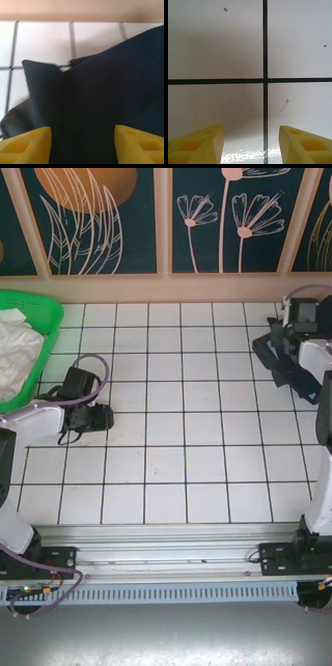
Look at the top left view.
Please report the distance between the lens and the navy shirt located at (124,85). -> 15.9 cm.
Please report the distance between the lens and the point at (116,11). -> 25.7 cm.
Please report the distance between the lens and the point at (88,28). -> 25.5 cm.
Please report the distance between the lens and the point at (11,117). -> 14.3 cm.
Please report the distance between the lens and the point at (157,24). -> 28.4 cm.
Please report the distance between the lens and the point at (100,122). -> 14.6 cm.
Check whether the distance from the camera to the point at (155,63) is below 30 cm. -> Yes.
